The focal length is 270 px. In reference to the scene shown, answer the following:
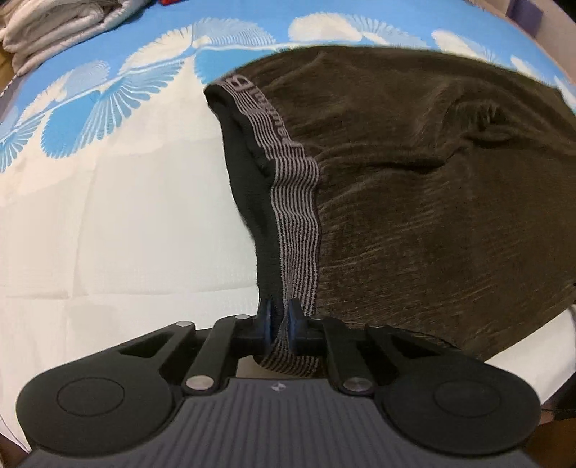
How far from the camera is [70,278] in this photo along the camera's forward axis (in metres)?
0.21

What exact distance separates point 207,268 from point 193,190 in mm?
76

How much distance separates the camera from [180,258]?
214 mm

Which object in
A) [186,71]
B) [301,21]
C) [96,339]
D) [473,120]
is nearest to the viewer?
[96,339]

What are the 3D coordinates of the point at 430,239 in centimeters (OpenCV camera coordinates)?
(11.9, 0.0, 19.2)

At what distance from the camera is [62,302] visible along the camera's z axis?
198mm

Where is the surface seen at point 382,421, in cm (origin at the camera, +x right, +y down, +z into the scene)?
(2.2, 3.9, 4.6)

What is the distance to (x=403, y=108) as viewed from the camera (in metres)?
0.25

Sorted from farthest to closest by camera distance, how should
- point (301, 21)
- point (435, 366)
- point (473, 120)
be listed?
point (301, 21), point (473, 120), point (435, 366)

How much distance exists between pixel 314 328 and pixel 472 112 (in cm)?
31.4

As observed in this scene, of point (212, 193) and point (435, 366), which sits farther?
point (212, 193)

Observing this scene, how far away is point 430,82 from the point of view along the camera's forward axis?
0.27 metres

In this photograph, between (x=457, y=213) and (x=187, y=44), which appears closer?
(x=457, y=213)

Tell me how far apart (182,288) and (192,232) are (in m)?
0.05

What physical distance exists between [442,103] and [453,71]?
5.66 inches

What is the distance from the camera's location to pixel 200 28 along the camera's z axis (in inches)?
14.90

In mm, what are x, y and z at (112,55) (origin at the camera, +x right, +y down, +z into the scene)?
(-342, -373, 372)

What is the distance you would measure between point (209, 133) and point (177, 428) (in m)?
0.27

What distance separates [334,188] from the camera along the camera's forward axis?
20.4 centimetres

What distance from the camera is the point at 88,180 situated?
25.0cm

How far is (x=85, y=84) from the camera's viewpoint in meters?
0.34

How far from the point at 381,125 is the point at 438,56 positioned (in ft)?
0.86

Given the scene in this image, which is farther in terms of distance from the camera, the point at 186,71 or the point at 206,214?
the point at 186,71
